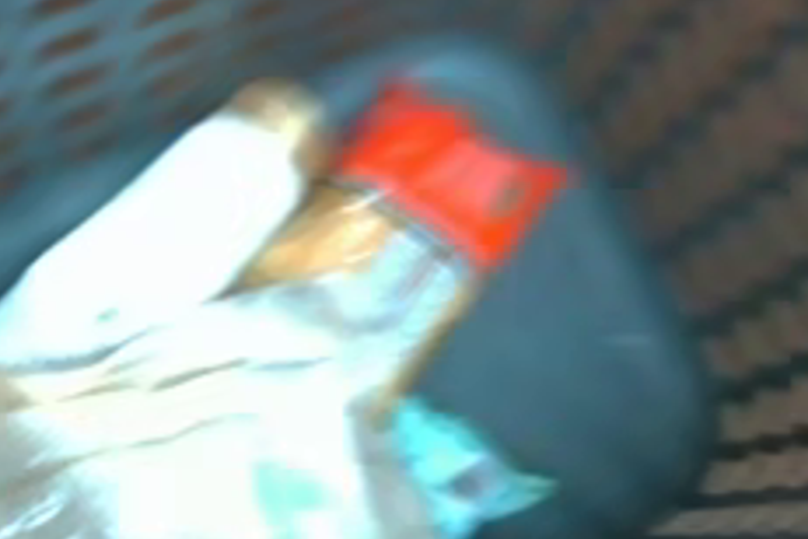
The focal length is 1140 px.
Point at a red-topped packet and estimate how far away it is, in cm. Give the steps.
Pixel: (424, 208)
Edge pixels: (328, 175), (478, 290)
Size in pixels = √((478 − 328)² + (290 − 175)²) = 189 px
Physical size ≈ 7.4 cm
Depth = focal length × physical size ÷ size in pixels = 1140 × 7.4 ÷ 189 = 44.6 cm
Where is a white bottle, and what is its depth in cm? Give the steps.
Pixel: (169, 243)
Edge pixels: (24, 365), (320, 114)
Size in pixels = √((320 − 24)² + (365 − 114)²) = 388 px
Physical size ≈ 14.7 cm
Depth = focal length × physical size ÷ size in pixels = 1140 × 14.7 ÷ 388 = 43.2 cm
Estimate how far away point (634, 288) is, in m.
0.487
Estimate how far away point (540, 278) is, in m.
0.486
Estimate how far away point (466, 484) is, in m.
0.430
